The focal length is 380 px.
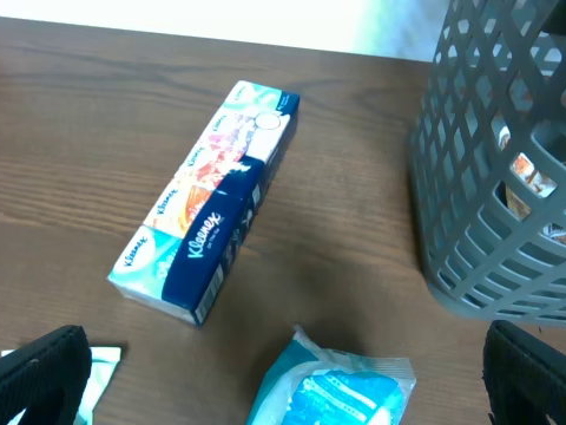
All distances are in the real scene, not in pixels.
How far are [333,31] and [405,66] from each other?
0.377 ft

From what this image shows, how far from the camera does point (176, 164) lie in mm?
427

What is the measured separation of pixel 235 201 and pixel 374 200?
0.161 m

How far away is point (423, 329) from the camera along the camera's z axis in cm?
33.7

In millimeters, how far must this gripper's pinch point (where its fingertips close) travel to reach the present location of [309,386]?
171

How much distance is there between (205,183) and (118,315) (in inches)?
5.42

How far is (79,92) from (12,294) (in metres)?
0.277

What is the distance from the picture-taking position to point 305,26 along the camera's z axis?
54.2 centimetres

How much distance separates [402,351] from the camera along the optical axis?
12.81 inches

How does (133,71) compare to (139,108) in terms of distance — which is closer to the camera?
(139,108)

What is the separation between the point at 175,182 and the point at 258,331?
150mm

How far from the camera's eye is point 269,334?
0.326 metres

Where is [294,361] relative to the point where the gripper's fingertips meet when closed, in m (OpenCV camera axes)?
(0.012, 0.076, 0.187)

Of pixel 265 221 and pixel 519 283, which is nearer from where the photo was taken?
pixel 519 283

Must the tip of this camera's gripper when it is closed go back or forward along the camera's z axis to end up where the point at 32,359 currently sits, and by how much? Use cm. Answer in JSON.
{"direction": "back", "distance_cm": 2.5}

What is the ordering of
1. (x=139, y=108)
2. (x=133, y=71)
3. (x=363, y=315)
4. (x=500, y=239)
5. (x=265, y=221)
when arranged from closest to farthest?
(x=500, y=239)
(x=363, y=315)
(x=265, y=221)
(x=139, y=108)
(x=133, y=71)

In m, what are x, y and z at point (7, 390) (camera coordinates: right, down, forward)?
(-0.048, 0.031, 0.064)

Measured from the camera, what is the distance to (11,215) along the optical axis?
1.235 feet

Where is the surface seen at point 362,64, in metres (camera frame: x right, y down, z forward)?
(0.114, -0.213, 0.553)

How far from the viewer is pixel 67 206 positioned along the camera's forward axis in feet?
1.270

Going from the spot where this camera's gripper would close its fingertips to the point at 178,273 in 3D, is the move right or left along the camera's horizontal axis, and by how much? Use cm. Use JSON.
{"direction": "left", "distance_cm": 7.7}

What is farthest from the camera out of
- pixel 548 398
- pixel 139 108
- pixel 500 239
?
pixel 139 108

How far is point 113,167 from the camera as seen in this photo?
42.0cm

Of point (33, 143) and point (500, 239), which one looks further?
point (33, 143)

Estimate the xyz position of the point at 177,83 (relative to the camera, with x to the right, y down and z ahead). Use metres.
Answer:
(-0.141, -0.173, 0.507)

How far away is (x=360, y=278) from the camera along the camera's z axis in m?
0.362

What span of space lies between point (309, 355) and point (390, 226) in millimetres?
170
